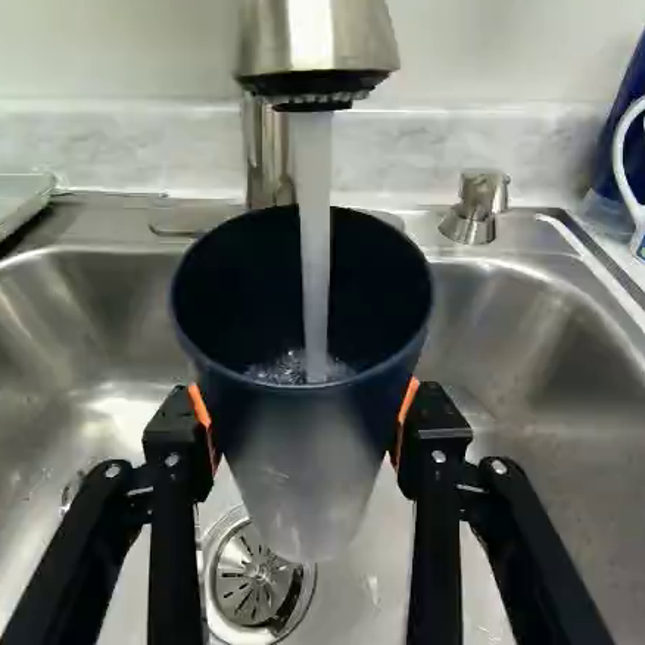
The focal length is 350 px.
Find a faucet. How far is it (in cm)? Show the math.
Position in the image: (315, 49)
Opposite edges: (234, 72), (390, 72)
Size in pixels = 390 - 234 = 156 px
Actual size ≈ 4.4 cm
Depth = focal length × actual size / size in pixels = 350 × 4.4 / 156 = 9.9 cm
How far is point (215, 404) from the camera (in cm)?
9.8
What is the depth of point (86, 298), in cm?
36.9
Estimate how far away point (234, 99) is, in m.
0.38
